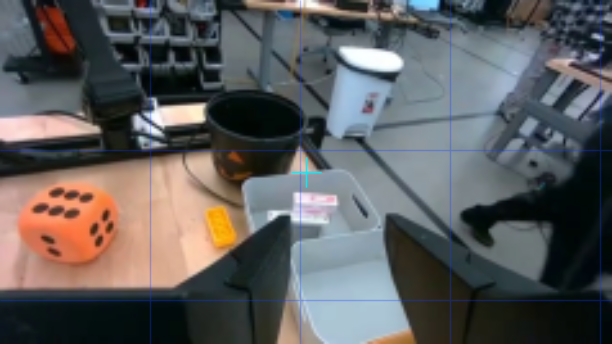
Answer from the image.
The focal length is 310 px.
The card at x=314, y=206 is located 0.354 m from the end effector's fingertips.
